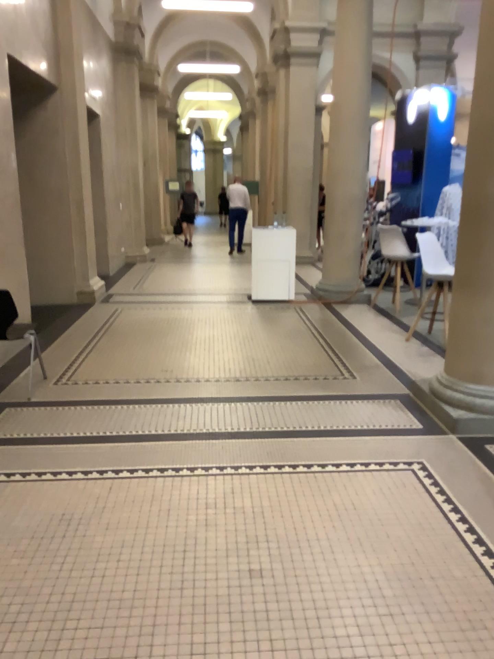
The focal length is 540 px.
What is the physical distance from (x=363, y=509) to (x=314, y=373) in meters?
1.87

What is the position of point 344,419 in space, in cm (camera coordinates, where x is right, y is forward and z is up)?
(64, 351, -63)

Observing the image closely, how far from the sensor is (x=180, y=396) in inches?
152

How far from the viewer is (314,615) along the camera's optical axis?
1.92 m

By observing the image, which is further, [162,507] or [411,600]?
[162,507]

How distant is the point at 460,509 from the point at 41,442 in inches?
90.2

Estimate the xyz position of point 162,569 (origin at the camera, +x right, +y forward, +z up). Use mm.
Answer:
(-328, 2125, -965)

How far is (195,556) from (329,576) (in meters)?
0.54

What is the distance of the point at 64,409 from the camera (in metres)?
3.64

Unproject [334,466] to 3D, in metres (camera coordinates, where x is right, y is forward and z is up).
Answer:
(0.48, 2.94, -0.78)

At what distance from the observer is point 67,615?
1.90m

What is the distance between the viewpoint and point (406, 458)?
300 centimetres

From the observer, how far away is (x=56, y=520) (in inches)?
95.8

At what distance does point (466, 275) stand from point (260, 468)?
1.72m

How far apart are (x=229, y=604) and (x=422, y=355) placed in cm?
327

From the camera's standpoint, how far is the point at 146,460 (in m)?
2.98

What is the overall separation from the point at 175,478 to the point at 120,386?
1.40 metres

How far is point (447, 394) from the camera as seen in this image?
3.49 metres

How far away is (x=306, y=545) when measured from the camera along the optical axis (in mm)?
2273
